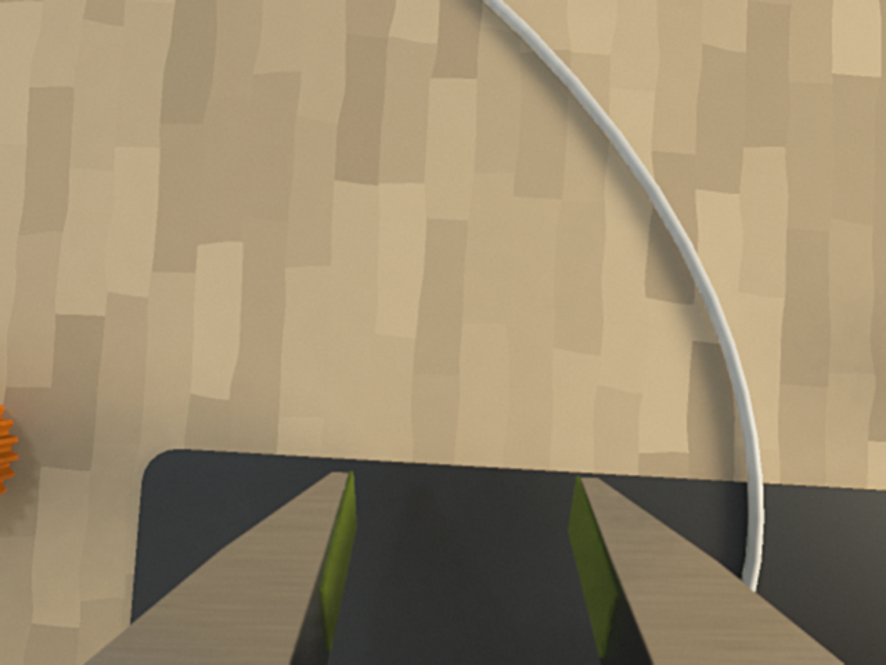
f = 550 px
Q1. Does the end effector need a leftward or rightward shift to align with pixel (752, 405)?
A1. right

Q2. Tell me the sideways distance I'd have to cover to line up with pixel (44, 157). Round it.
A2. 0.11 meters to the left

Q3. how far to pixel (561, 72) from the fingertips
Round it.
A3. 0.11 meters

